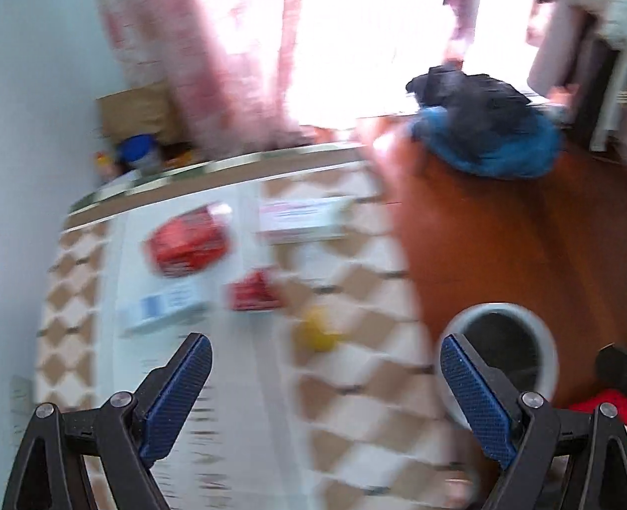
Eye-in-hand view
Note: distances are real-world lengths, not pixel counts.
Give me the direct distance from pixel (161, 99) to pixel (550, 136).
About 1.404 meters.
distance camera pixel (161, 99)
Maybe 0.891 meters.
Tell me how far into the scene pixel (567, 199) sits, measured from the camera.
0.944 meters or so.
